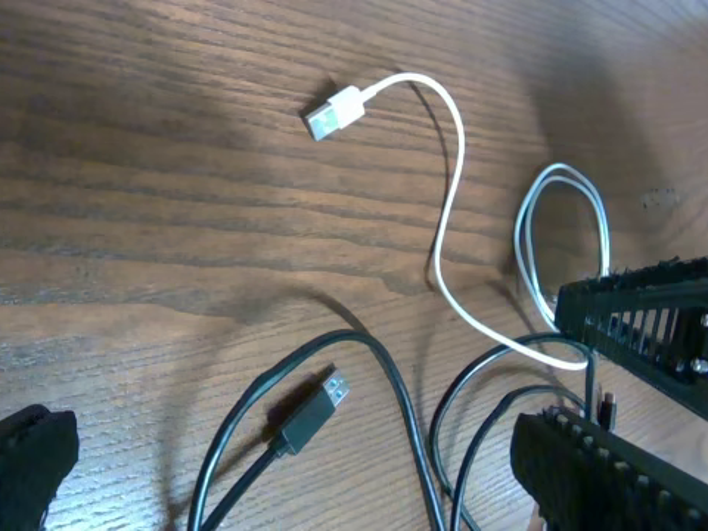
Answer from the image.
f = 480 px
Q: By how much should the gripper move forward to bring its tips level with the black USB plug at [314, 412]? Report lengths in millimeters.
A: About 79 millimeters, forward only.
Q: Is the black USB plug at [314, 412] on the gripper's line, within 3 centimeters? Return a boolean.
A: false
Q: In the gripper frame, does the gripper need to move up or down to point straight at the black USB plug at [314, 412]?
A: Move down.
